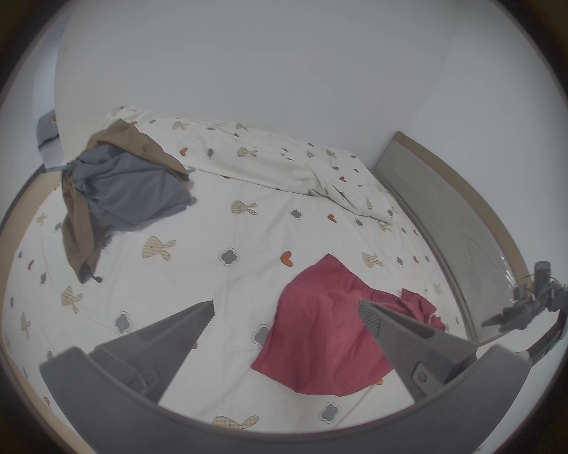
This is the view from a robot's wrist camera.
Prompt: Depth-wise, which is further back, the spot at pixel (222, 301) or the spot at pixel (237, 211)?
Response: The spot at pixel (237, 211)

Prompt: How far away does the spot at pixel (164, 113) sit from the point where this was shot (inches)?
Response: 25.9 in

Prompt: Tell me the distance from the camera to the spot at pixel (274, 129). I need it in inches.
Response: 34.8 in

